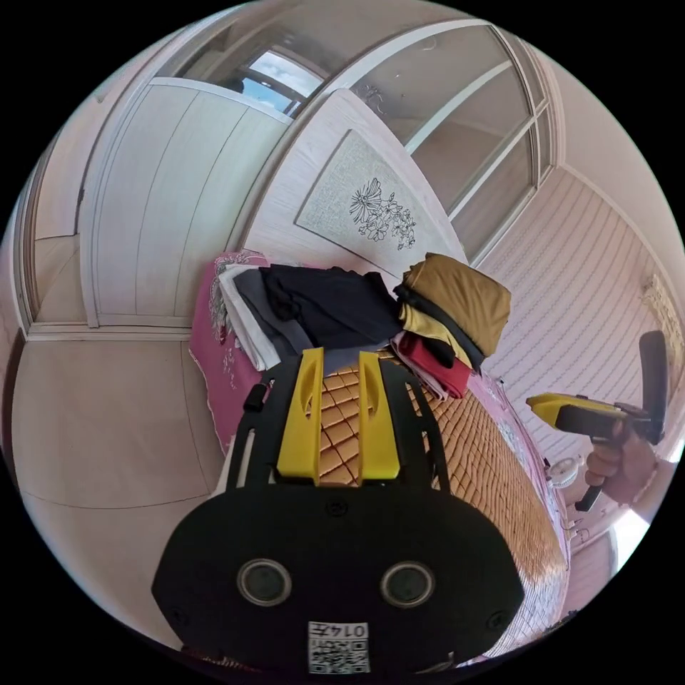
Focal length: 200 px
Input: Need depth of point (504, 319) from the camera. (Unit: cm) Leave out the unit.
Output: 64.8
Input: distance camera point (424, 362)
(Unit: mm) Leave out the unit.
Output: 727
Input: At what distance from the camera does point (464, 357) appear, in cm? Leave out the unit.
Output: 68.9
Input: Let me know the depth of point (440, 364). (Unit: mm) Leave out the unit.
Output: 728
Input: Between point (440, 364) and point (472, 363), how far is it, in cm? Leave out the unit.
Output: 13.5
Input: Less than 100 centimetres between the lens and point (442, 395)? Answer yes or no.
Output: Yes
